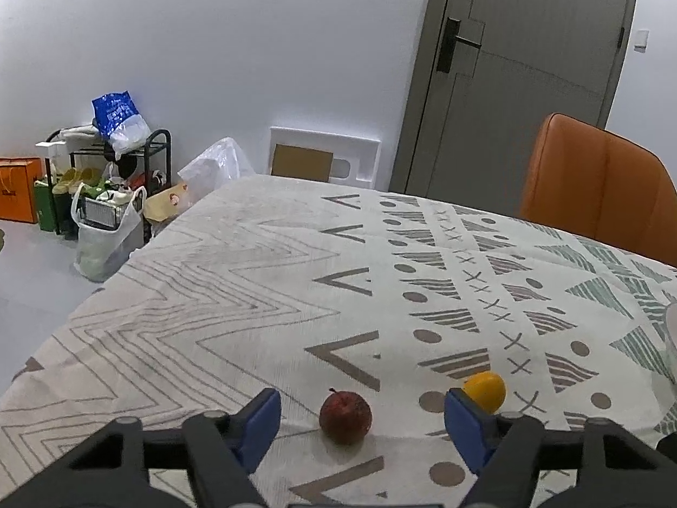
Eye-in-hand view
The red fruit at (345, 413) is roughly 1.0 in across.
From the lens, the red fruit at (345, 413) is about 7.1 in away.
